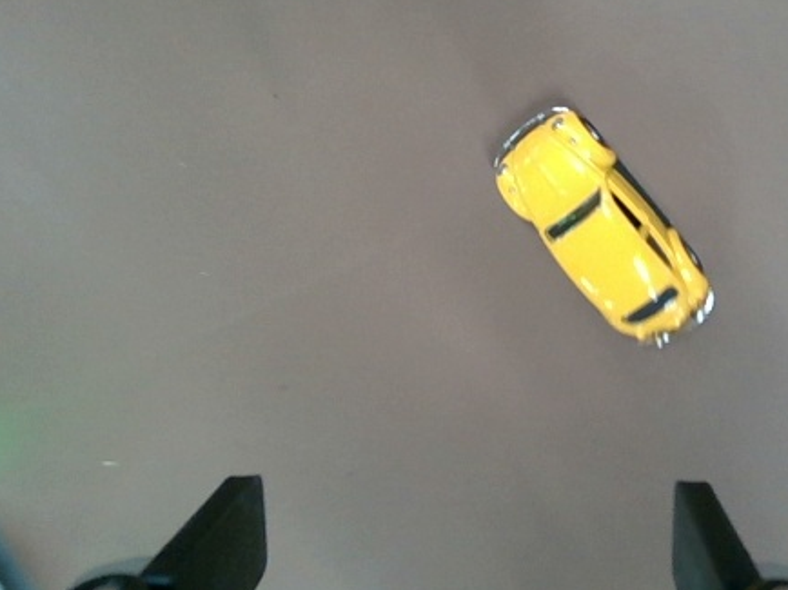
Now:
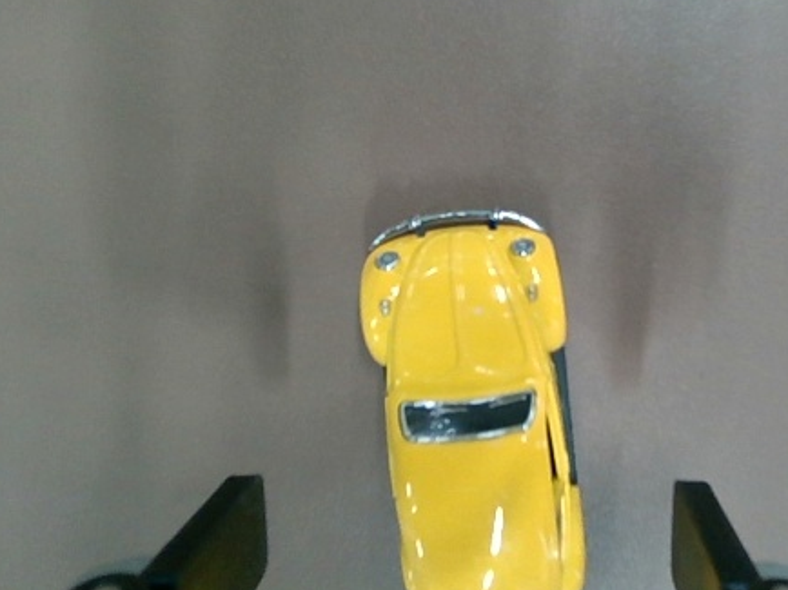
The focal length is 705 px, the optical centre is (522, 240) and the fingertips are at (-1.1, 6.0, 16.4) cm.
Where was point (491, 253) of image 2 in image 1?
[547, 136]
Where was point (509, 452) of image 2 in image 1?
[601, 222]
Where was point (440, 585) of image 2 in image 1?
[612, 301]
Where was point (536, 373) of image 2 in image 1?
[596, 178]
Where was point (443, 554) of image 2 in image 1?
[603, 285]
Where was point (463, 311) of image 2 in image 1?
[547, 171]
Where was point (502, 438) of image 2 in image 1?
[593, 216]
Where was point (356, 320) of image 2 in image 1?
[506, 205]
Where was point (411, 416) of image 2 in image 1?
[550, 232]
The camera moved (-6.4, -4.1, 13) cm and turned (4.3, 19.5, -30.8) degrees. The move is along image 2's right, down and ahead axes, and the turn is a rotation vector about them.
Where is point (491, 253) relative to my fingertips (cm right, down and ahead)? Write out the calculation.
Match in image 1: (547, 136)
Lens distortion: small
Without the rotation = (547, 136) rotated by (-4.3, -19.5, 30.8) degrees = (351, 148)
Shift in x = 351 - 491 = -140 px
Pixels from centre = 351 - 522 = -171 px
Depth = (focal length * move right - pixels from centre * move ahead) / shift = (705 * (-6.4) - (-171) * 13) / (-140) = (-4512 - (-2223)) / (-140) = -2289 / (-140) = 16.4 cm
Right of the camera = (x - centre x) * depth / focal length = (491 - 522) * 16.4 / 705 = -0.7 cm
Down from the camera = (y - centre y) * depth / focal length = (253 - 240) * 16.4 / 705 = 0.3 cm
Offset = (right, down, depth) - fingertips = (-0.7, 0.3, 16.4) - (-1.1, 6.0, 16.4) = (0.4, -5.7, 0.0) cm
Would closing now pinch that exact spot? no
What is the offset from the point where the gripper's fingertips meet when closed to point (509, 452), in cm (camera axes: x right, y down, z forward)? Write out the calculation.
Match in image 1: (601, 222)
Lens distortion: small
Without the rotation = (601, 222) rotated by (-4.3, -19.5, 30.8) degrees = (353, 252)
Shift in y = 252 - 452 = -200 px
Pixels from centre = 252 - 240 = 12 px
Depth = (focal length * move down - pixels from centre * move ahead) / shift = (705 * (-4.1) - 12 * 13) / (-200) = (-2890.5 - 156) / (-200) = -3046.5 / (-200) = 15.2 cm
Right of the camera = (x - centre x) * depth / focal length = (509 - 522) * 15.2 / 705 = -0.3 cm
Down from the camera = (y - centre y) * depth / focal length = (452 - 240) * 15.2 / 705 = 4.6 cm
Offset = (right, down, depth) - fingertips = (-0.3, 4.6, 15.2) - (-1.1, 6.0, 16.4) = (0.8, -1.4, -1.2) cm
Would closing now pinch that exact spot? maybe
